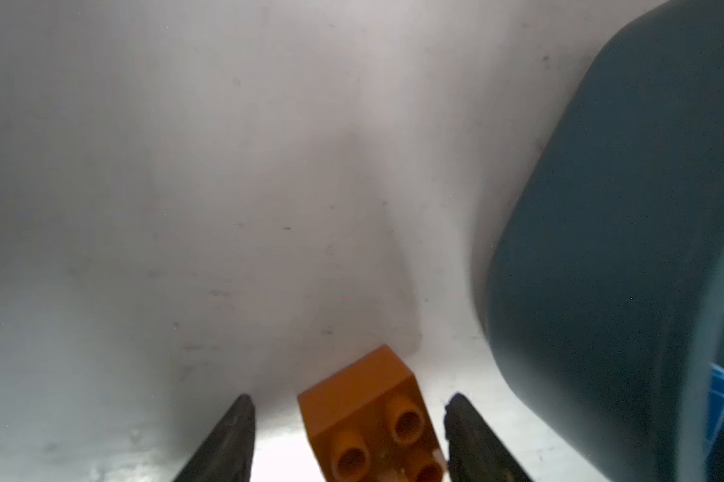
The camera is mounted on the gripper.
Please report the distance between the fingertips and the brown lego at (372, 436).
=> From the end effector fingertips to the brown lego at (372, 436) it is 10 mm.
